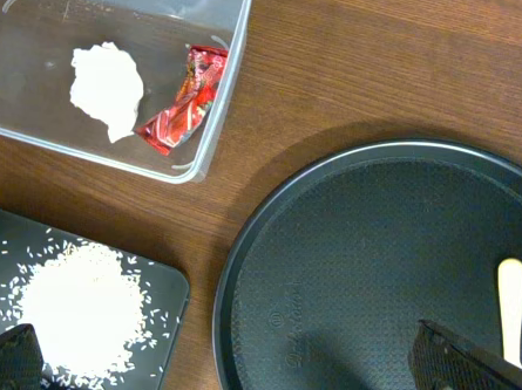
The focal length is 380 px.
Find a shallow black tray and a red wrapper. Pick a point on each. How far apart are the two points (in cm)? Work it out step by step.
Shallow black tray: at (374, 243), depth ≈ 37.2 cm
Red wrapper: at (165, 131), depth ≈ 37.7 cm
Offset across the image ≈ 23.2 cm
Depth offset = 37.7 - 37.2 = 0.5 cm
Total distance = √(offset across the image² + depth offset²) = √(23.2² + 0.5²) = 23.2 cm
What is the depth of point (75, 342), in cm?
39.9
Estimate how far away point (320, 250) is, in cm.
37.7
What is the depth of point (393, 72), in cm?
38.5
